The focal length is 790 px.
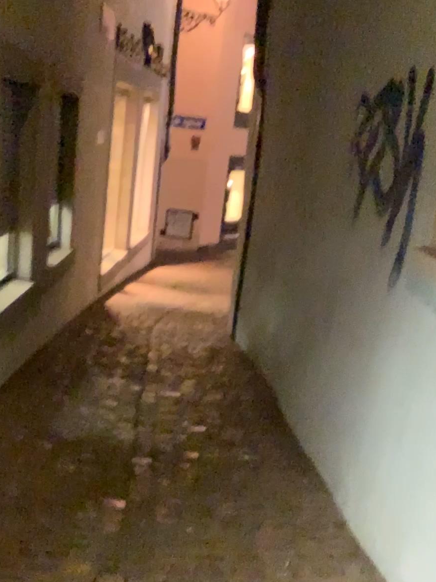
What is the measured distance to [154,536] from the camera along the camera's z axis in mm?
2901

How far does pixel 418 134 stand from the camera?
9.41ft

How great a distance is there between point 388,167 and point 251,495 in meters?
1.47

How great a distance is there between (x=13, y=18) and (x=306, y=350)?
224 centimetres

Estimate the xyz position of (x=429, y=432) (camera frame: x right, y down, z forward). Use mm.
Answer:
(661, 442, 2478)

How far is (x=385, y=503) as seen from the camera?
2766 mm

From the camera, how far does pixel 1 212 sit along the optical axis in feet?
14.7

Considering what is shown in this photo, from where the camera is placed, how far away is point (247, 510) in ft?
10.5

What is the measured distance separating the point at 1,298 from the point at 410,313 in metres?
2.56

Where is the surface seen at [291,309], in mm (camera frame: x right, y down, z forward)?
(435, 110, 4691)

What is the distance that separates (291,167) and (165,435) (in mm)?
1924

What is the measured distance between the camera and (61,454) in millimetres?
3587

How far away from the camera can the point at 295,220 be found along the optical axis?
4818mm

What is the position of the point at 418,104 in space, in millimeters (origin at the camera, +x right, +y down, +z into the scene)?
(707, -654, 2893)

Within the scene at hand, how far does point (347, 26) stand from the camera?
409 centimetres

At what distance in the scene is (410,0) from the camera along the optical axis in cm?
309
